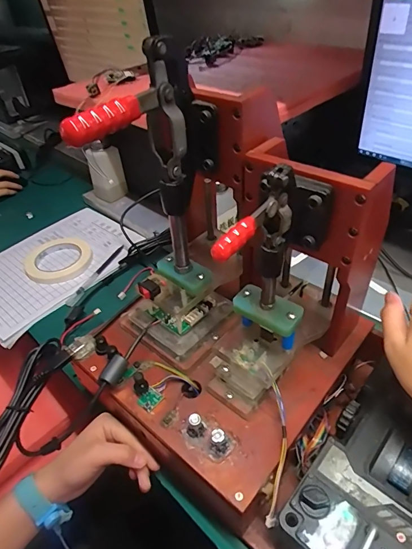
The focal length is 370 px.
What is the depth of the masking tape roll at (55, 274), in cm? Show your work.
Opposite edges: (25, 271), (91, 250)
True size across the view ≈ 12.5 cm
Size in the image = sqrt((91 - 25)^2 + (271 - 250)^2) = 69 px
Depth = focal length * true size / size in the image = 370 * 12.5 / 69 = 67.0 cm
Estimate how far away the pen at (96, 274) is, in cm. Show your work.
Opposite edges: (122, 245), (68, 306)
True size across the view ≈ 14.2 cm
Size in the image = sqrt((122 - 68)^2 + (306 - 245)^2) = 81 px
Depth = focal length * true size / size in the image = 370 * 14.2 / 81 = 64.9 cm
